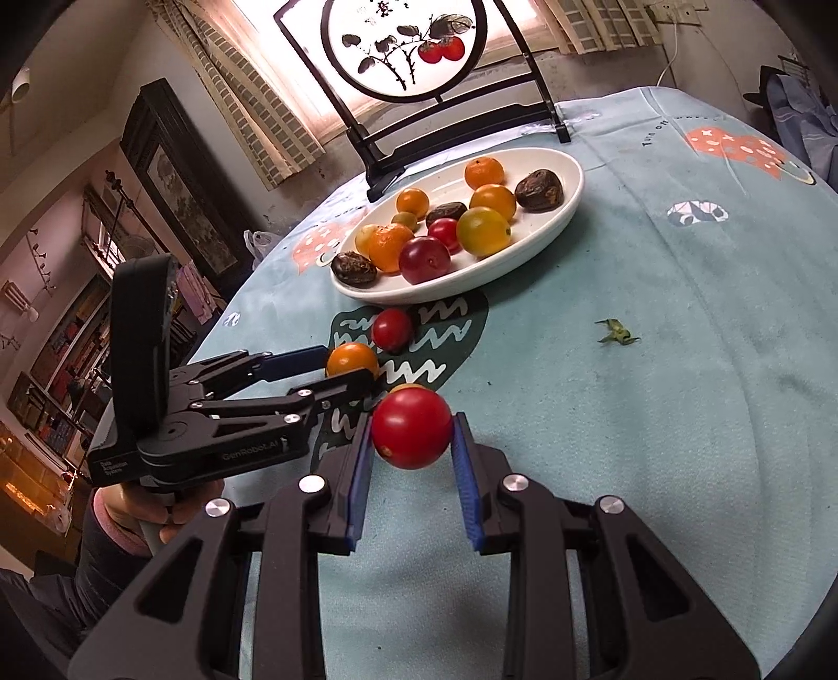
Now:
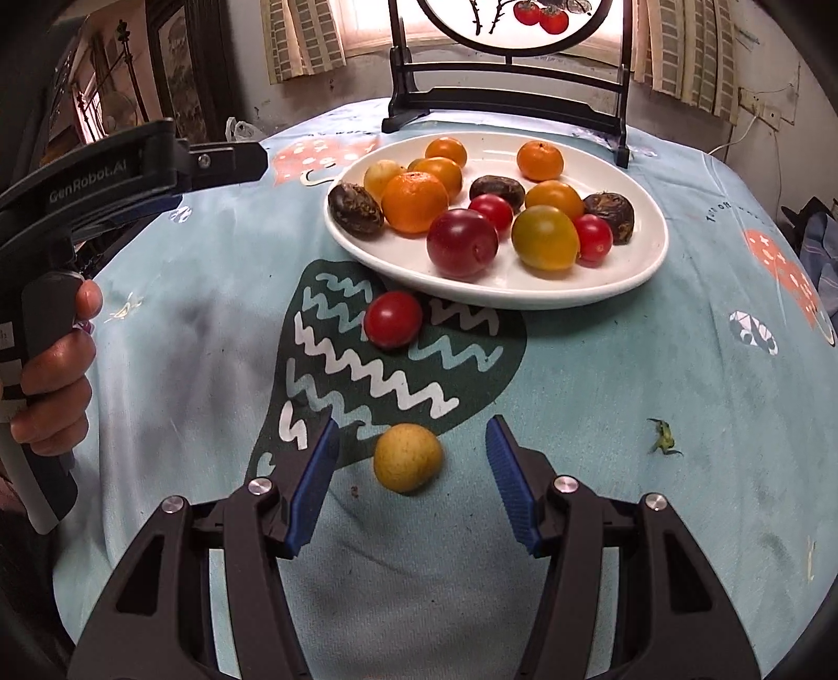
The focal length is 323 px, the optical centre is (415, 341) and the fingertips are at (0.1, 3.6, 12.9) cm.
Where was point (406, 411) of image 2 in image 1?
[412, 384]
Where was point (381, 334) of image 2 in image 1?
[384, 341]
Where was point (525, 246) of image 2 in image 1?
[467, 243]
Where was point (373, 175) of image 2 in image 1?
[359, 240]
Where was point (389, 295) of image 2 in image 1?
[382, 313]
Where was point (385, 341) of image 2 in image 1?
[389, 345]
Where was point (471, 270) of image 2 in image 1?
[435, 276]
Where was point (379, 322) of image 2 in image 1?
[380, 333]
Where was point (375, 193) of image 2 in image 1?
[364, 252]
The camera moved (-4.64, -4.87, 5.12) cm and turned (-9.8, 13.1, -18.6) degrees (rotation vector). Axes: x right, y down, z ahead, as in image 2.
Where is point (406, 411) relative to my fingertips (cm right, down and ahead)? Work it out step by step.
Match in image 1: (412, 384)
Lens distortion: small
With the camera's turn undone = (412, 384) rotated by (9.8, -13.1, 18.6) degrees = (333, 314)
Disparity in y = 314 − 411 = -97 px
Pixels from centre = 314 − 341 = -27 px
Depth = (focal length × move down − pixels from centre × move ahead) / disparity = (323 × (-4.87) − (-27) × 5.12) / (-97) = (-1573.01 − (-138.24)) / (-97) = -1434.77 / (-97) = 14.8 cm
Right of the camera = (x − centre x) × depth / focal length = (406 − 415) × 14.8 / 323 = -0.4 cm
Down from the camera = (y − centre y) × depth / focal length = (411 − 341) × 14.8 / 323 = 3.2 cm
Offset = (right, down, depth) − fingertips = (-0.4, 3.2, 14.8) − (0.1, 3.6, 12.9) = (-0.5, -0.4, 1.9) cm
Between the fingers? no
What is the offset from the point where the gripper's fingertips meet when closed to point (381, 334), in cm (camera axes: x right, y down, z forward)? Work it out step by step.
Match in image 1: (384, 341)
Lens distortion: small
With the camera's turn undone = (384, 341) rotated by (9.8, -13.1, 18.6) degrees = (317, 261)
Disparity in y = 261 − 334 = -73 px
Pixels from centre = 261 − 341 = -80 px
Depth = (focal length × move down − pixels from centre × move ahead) / disparity = (323 × (-4.87) − (-80) × 5.12) / (-73) = (-1573.01 − (-409.6)) / (-73) = -1163.41 / (-73) = 15.9 cm
Right of the camera = (x − centre x) × depth / focal length = (381 − 415) × 15.9 / 323 = -1.7 cm
Down from the camera = (y − centre y) × depth / focal length = (334 − 341) × 15.9 / 323 = -0.3 cm
Offset = (right, down, depth) − fingertips = (-1.7, -0.3, 15.9) − (0.1, 3.6, 12.9) = (-1.8, -3.9, 3.0) cm
Between the fingers? no
